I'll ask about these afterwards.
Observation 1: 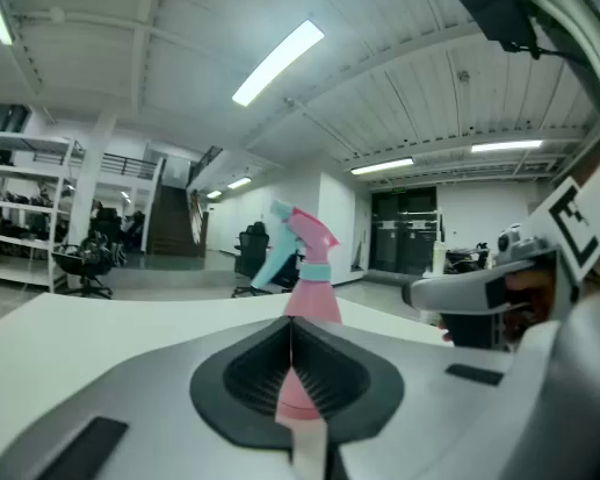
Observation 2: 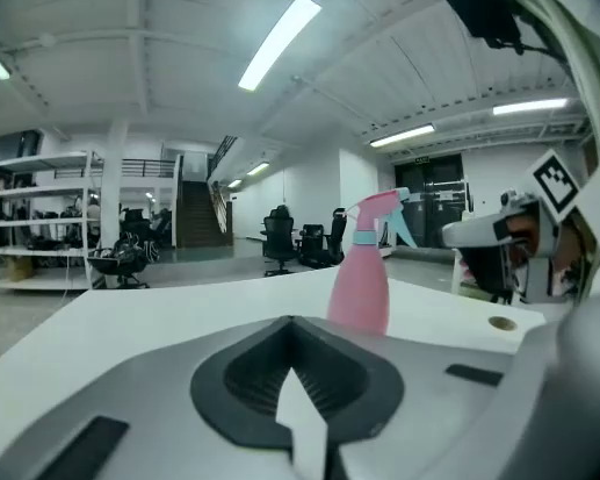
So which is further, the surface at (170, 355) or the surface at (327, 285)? The surface at (327, 285).
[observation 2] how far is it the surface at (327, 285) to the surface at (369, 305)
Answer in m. 0.313 metres.
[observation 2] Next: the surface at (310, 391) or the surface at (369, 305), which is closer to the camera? The surface at (310, 391).
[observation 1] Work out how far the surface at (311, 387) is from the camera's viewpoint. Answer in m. 0.085 metres.
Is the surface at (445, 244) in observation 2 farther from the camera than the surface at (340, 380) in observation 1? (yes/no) Yes.
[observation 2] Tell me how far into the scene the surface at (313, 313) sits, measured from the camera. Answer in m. 0.350 metres.
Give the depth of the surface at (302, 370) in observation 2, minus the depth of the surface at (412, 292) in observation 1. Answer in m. -0.045 metres.
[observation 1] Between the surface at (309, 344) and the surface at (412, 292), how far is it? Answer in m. 0.106 metres.
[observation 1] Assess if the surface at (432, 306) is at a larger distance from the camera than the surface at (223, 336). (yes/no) Yes.
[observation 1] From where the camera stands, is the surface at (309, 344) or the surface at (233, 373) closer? The surface at (233, 373).
